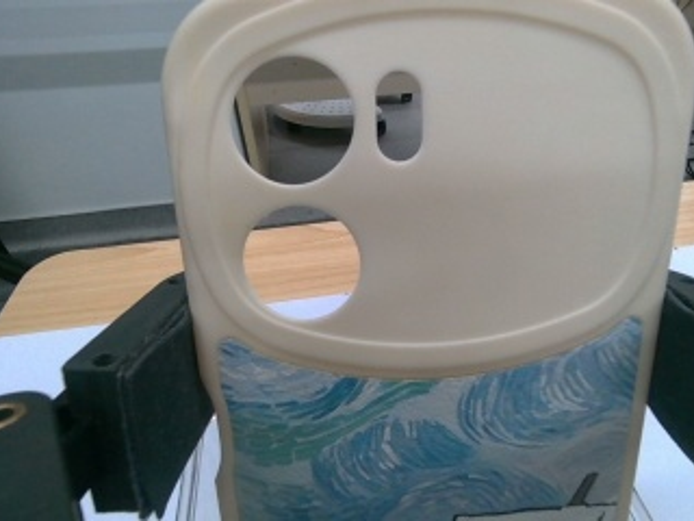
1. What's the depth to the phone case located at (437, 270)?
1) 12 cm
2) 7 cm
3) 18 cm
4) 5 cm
2) 7 cm
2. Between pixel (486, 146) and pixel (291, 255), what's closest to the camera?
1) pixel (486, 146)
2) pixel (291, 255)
1) pixel (486, 146)
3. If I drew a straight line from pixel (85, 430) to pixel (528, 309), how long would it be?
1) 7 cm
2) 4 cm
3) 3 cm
1) 7 cm
